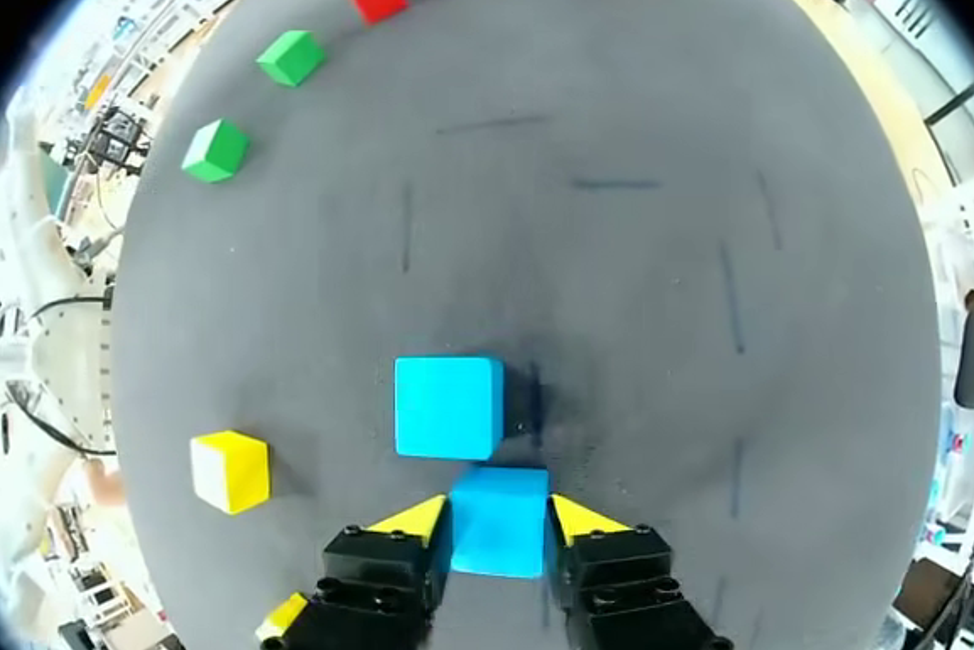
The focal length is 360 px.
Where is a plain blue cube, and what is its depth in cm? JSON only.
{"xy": [449, 399], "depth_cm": 10.1}
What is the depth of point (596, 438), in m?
0.126
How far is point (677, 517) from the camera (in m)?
0.122
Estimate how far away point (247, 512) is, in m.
0.145
